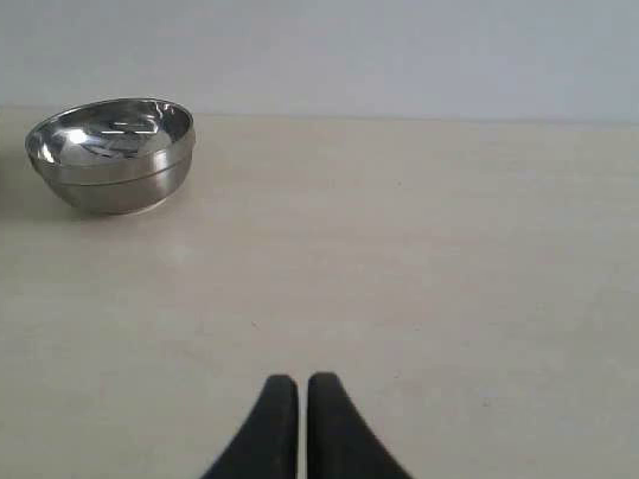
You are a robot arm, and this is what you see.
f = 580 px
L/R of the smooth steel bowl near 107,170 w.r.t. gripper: left
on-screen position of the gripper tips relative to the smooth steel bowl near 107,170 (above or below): below
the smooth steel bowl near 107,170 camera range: 18.1 inches
